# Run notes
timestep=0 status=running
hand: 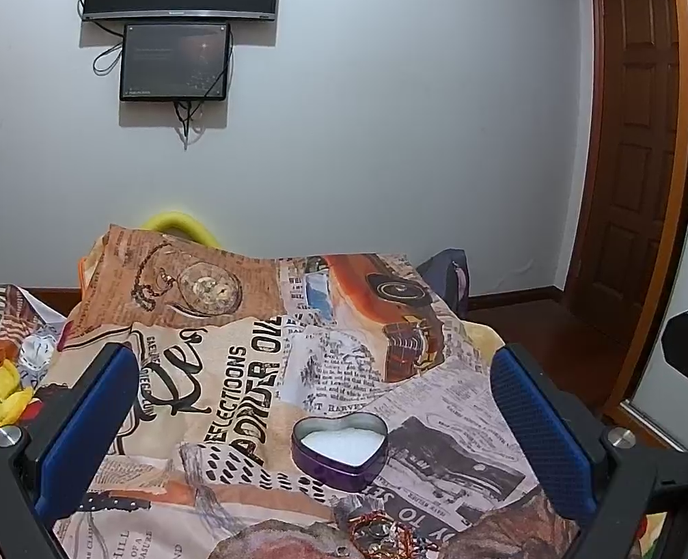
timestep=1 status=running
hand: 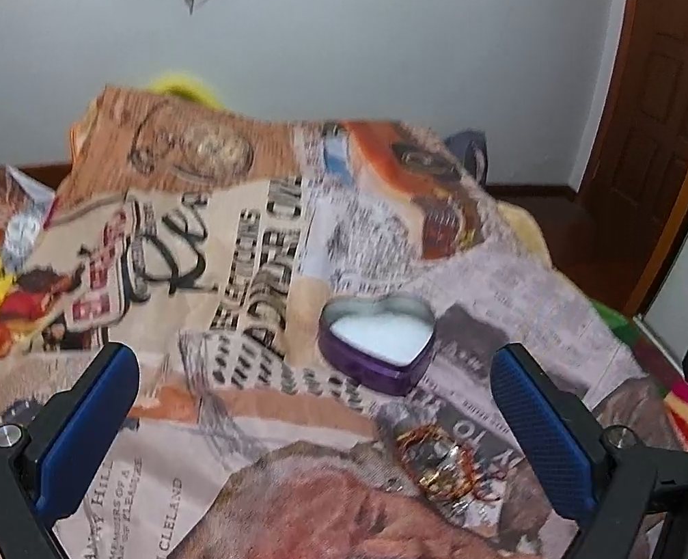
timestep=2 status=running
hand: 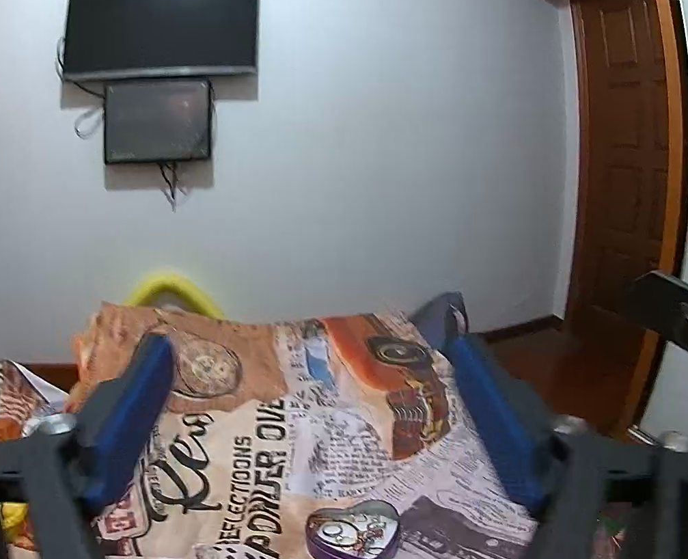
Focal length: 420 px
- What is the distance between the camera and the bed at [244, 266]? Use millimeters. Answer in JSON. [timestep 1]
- {"result_mm": 419}
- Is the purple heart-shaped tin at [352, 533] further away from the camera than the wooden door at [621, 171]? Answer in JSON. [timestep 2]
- {"result": false}
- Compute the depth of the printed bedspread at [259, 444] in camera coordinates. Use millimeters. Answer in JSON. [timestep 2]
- {"result_mm": 532}
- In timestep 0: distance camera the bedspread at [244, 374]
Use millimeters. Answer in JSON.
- {"result_mm": 528}
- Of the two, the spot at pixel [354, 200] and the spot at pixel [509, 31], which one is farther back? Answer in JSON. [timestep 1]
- {"result": "spot at pixel [509, 31]"}
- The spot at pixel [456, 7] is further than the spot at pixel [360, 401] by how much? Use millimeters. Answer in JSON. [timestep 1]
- {"result_mm": 1056}
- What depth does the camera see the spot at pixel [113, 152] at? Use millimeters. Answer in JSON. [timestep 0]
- {"result_mm": 1332}
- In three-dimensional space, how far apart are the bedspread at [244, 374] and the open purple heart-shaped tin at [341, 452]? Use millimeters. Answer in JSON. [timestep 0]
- {"result_mm": 186}
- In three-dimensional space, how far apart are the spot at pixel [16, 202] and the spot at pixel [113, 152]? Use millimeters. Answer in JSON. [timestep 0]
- {"result_mm": 472}
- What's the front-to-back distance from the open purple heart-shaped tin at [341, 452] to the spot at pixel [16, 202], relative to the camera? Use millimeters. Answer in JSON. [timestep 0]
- {"result_mm": 851}
